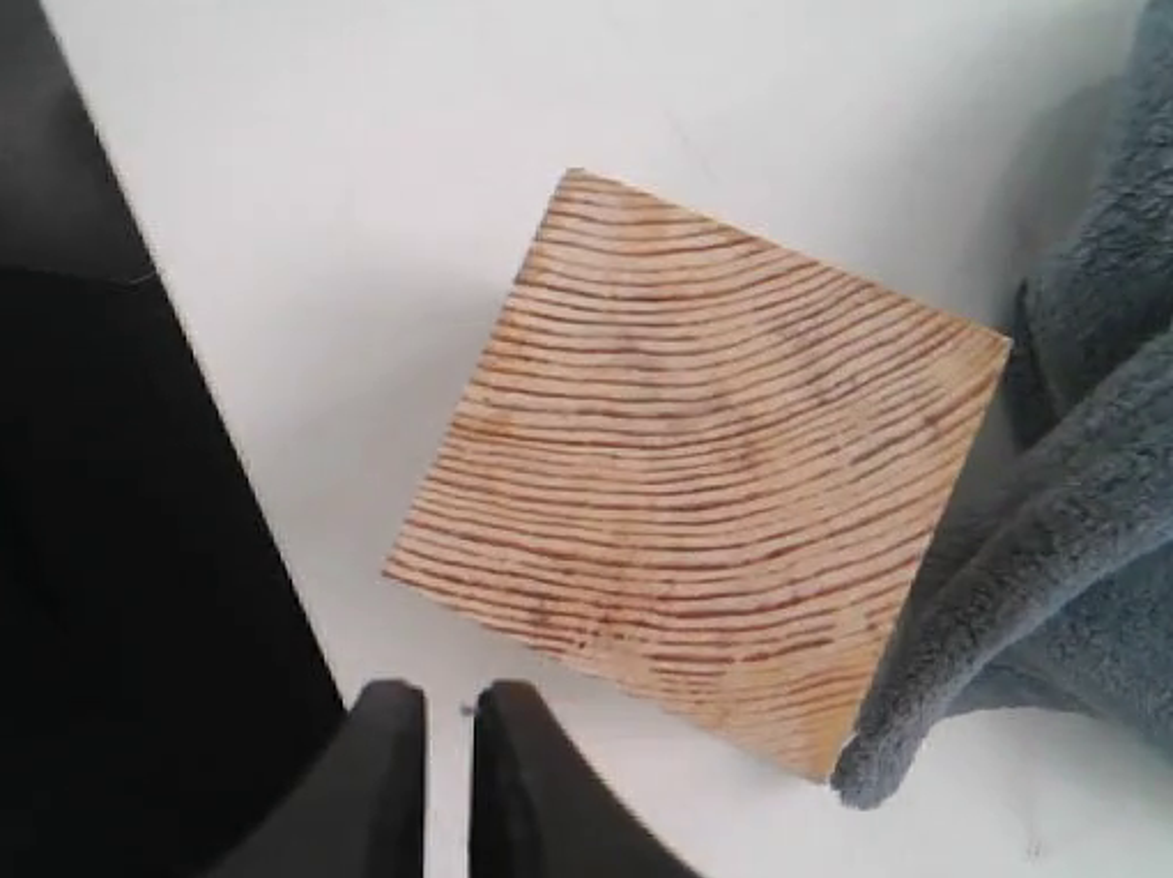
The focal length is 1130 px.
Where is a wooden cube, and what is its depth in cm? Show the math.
Location: (684, 493)
Edge pixels: (477, 369), (919, 562)
Apparent size = √((919 − 477)² + (562 − 369)²) = 482 px
True size ≈ 7.8 cm
Distance = focal length × true size ÷ apparent size = 1130 × 7.8 ÷ 482 = 18.3 cm
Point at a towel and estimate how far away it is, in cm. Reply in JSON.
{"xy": [1043, 591], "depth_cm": 20.1}
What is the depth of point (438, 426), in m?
0.275
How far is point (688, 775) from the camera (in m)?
0.260
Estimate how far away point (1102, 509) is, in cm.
19.3
